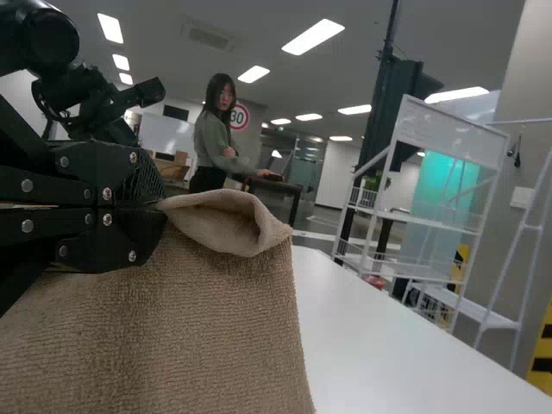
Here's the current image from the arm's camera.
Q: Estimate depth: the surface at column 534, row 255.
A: 1.77 m.
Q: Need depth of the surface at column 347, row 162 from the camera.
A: 7.11 m.
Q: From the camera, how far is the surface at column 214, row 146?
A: 2.18 m.
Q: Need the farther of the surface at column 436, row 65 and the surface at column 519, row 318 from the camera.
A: The surface at column 436, row 65.
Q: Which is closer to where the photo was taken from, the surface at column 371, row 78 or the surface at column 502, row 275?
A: The surface at column 502, row 275.
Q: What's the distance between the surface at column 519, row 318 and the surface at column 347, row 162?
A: 5.49 m.
